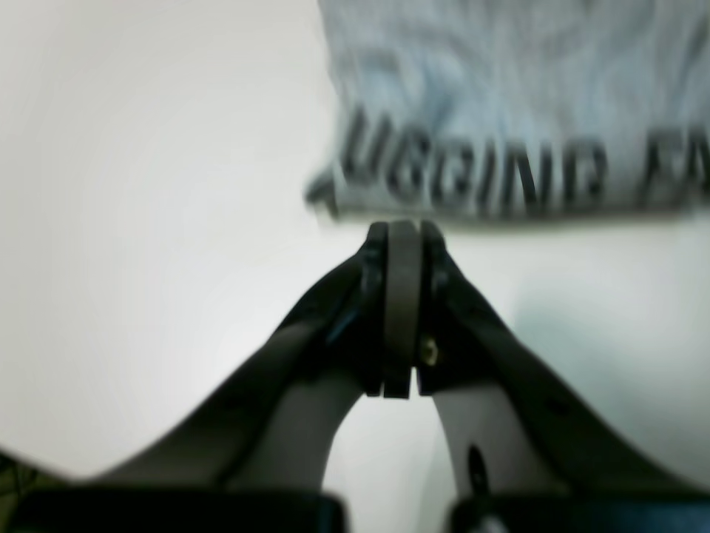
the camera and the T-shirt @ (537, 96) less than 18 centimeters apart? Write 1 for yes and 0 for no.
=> 0
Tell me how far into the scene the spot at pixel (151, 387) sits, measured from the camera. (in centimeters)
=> 23.5 centimeters
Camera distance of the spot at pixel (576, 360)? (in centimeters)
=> 18.3 centimeters
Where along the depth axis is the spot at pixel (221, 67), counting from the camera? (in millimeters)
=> 317 millimeters
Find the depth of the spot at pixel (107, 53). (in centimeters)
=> 35.1 centimeters
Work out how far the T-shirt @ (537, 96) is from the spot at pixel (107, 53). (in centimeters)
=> 33.8 centimeters
